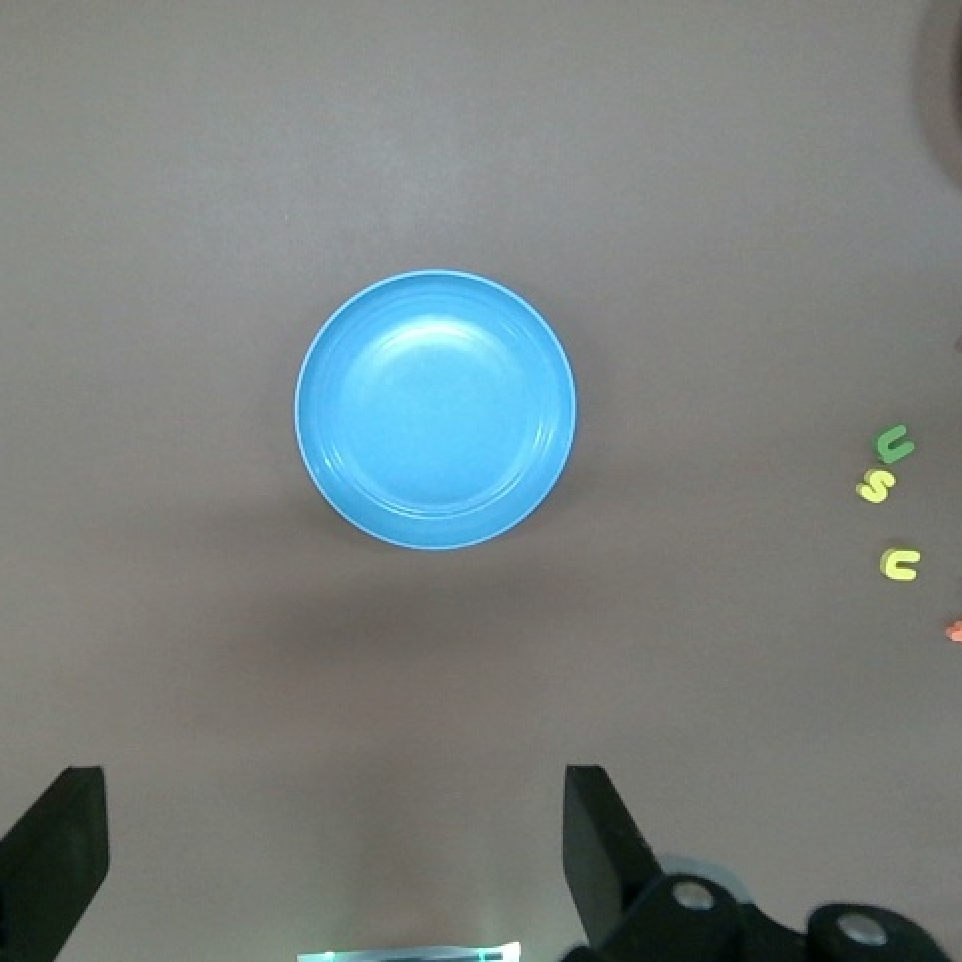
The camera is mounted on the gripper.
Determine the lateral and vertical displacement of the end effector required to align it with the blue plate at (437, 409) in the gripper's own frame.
right: 5 cm, then up: 8 cm
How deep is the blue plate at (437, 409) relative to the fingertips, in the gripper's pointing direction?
41 cm
